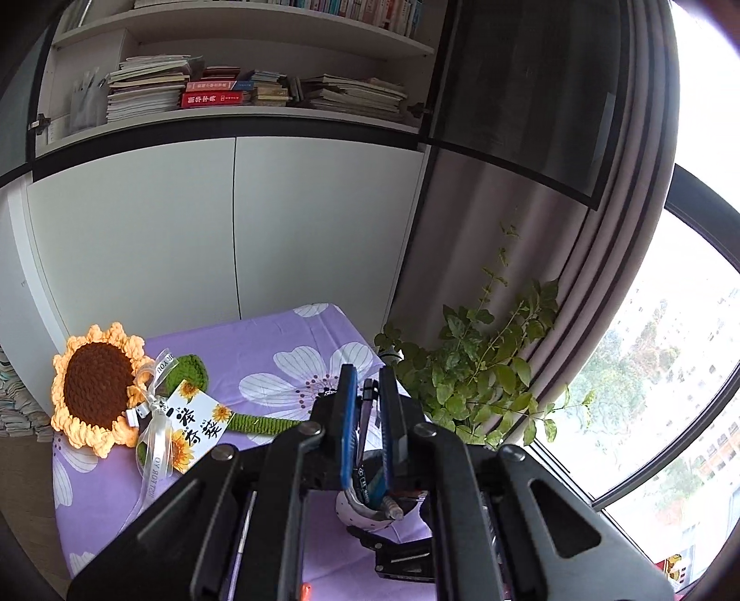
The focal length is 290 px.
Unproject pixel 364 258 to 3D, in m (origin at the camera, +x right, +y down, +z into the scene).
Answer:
(-0.020, -0.132, 0.849)

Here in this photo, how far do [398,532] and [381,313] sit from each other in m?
0.841

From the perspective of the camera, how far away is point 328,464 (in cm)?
6.7

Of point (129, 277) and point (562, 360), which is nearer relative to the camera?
point (129, 277)

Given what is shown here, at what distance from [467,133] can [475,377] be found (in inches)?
24.06

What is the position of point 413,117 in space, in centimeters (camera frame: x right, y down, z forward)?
(12.4, -54.4, 70.0)

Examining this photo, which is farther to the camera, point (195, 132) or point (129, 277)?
point (129, 277)

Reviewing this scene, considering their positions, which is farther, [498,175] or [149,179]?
[498,175]

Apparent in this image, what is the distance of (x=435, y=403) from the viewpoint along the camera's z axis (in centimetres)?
61.8

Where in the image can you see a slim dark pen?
[365,425]

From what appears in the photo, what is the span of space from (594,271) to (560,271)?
95 millimetres

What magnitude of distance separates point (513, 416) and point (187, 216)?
2.951 ft

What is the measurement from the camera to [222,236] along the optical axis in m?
0.562

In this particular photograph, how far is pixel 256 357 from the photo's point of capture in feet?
1.381

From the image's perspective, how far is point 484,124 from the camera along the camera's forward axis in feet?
1.854

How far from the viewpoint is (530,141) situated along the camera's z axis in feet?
1.606

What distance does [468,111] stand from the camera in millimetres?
585

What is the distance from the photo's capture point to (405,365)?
2.380ft
